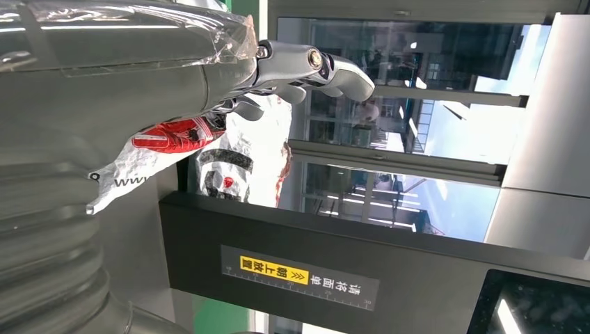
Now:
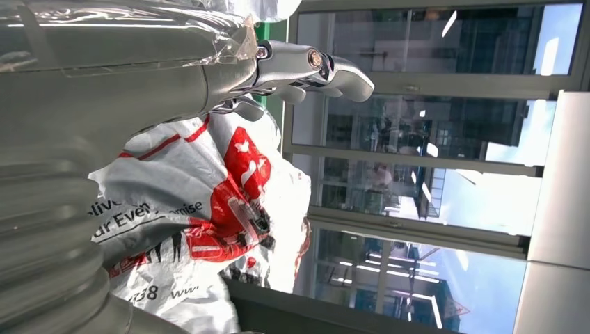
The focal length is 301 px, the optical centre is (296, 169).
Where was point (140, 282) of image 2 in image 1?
hidden
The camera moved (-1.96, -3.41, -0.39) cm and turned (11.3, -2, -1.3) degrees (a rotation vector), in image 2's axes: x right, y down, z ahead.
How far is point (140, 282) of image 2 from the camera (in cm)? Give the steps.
In image 1: hidden, so can't triangulate
Estimated depth ~ 15.5 cm
